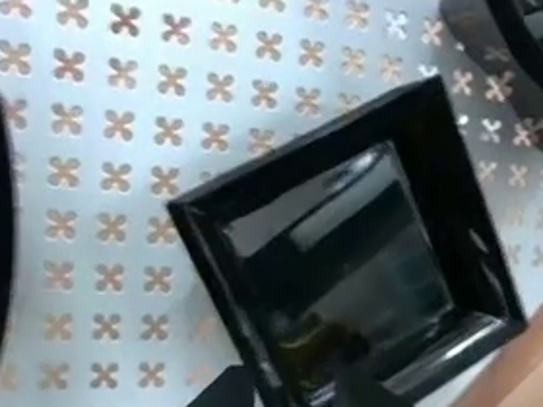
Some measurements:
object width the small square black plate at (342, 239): 6.4 centimetres
